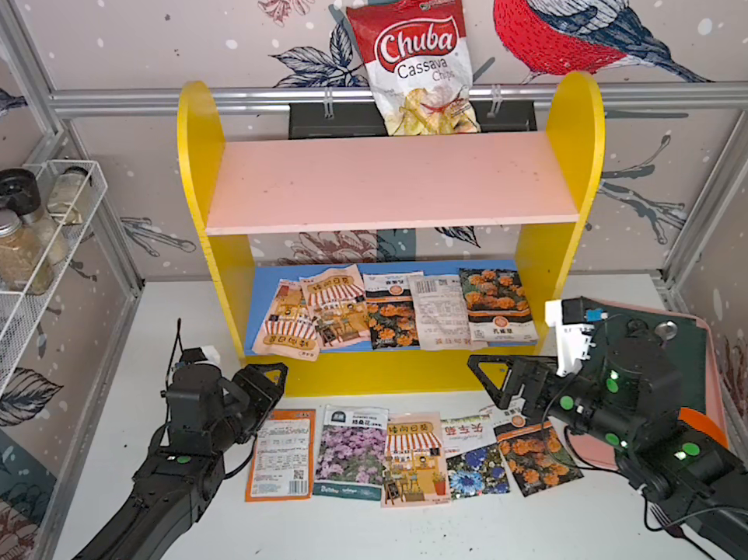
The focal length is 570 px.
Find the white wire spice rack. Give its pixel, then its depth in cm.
(1, 291), 78.6 cm
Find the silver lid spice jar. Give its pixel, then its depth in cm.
(14, 253), 72.5 cm
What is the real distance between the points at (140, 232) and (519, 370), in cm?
90.0
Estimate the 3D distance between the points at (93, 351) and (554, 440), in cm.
91.7
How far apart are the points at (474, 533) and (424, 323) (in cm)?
34.5
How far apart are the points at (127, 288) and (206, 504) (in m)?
0.76
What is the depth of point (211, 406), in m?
0.67
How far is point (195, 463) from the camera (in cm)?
64.0
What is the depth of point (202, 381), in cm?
66.7
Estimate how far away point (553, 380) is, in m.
0.65
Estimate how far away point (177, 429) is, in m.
0.66
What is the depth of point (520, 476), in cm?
93.3
